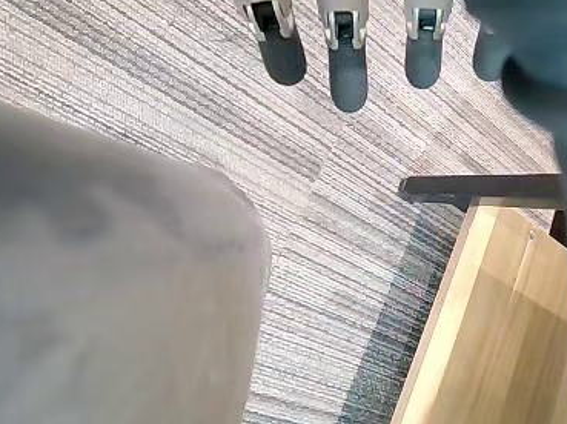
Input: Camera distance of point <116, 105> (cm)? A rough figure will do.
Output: 38
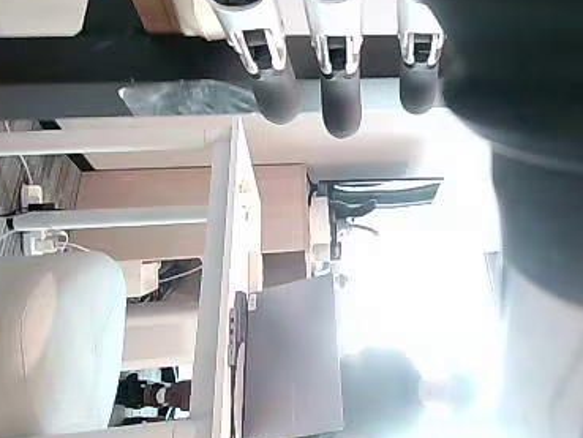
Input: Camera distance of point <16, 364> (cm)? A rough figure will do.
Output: 84
